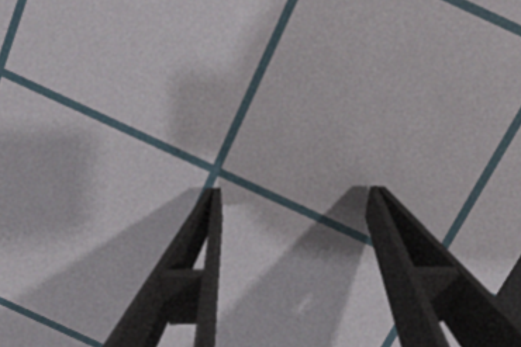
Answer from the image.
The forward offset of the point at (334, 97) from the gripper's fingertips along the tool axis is 13 mm.
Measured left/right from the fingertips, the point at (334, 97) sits 9 mm right.
